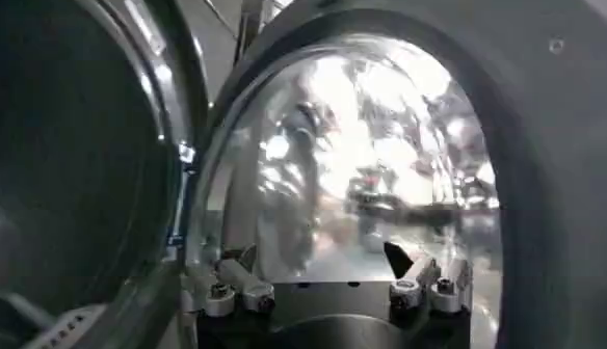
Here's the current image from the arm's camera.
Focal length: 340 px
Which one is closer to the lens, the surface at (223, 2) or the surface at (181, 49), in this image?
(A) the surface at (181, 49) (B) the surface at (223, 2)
(A)
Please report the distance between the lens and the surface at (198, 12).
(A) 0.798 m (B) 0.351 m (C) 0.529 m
(C)
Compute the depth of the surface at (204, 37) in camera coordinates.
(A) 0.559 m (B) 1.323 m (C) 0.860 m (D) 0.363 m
(A)
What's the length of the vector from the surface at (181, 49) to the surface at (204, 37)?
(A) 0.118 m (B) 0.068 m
(A)
